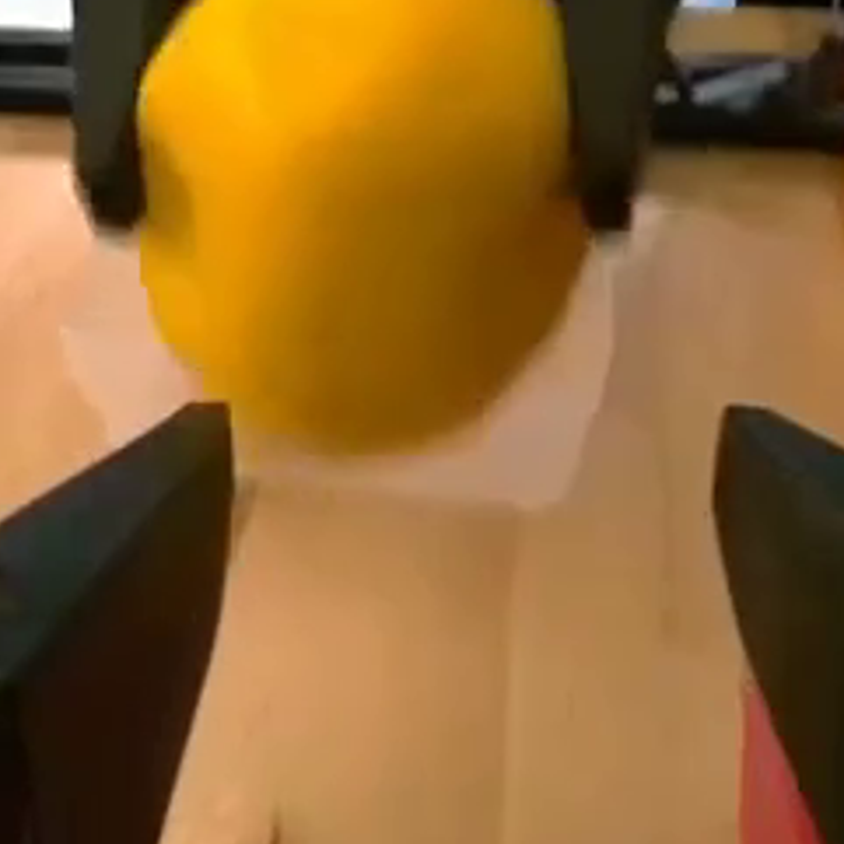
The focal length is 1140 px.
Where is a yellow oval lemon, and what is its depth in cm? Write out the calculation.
Pixel: (358, 239)
Opposite edges: (148, 195), (565, 140)
Apparent size = sqrt((565 - 148)^2 + (195 - 140)^2) = 421 px
Physical size ≈ 3.9 cm
Distance from the camera = focal length * physical size / apparent size = 1140 * 3.9 / 421 = 10.6 cm
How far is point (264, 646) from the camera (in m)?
0.349
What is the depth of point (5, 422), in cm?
43.2
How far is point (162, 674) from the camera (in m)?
0.083
